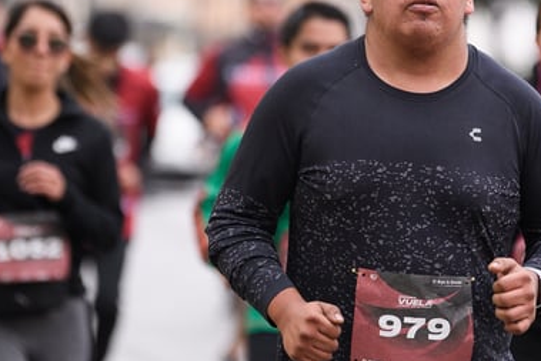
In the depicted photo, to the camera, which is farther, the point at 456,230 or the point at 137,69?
the point at 137,69

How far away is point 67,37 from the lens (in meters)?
12.1

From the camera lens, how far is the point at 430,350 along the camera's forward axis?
7.22 m

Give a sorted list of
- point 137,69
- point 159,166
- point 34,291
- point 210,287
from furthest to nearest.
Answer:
point 159,166, point 210,287, point 137,69, point 34,291

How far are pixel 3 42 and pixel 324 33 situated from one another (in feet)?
3.47

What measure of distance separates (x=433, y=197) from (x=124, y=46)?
12494 mm

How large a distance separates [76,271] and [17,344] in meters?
0.57

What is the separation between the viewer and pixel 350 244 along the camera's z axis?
7.38 meters

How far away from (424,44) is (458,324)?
57cm

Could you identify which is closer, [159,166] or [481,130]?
[481,130]

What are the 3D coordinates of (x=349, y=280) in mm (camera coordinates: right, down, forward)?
(157, 200, 7369)

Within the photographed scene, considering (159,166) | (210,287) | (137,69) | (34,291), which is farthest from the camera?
(159,166)

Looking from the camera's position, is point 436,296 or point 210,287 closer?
point 436,296

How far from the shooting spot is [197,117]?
20.7 m

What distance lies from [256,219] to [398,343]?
1.79ft

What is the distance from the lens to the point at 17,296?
11.5 meters

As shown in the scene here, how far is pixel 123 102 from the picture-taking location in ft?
65.9

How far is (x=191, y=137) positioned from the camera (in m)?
58.8

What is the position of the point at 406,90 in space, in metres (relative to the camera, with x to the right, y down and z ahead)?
(0.28, -0.18, 7.47)

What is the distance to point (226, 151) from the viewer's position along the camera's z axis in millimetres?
12751

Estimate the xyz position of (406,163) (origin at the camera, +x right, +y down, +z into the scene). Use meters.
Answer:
(0.27, -0.03, 7.34)

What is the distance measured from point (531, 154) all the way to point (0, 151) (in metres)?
4.47

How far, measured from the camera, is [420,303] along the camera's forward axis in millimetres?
7222
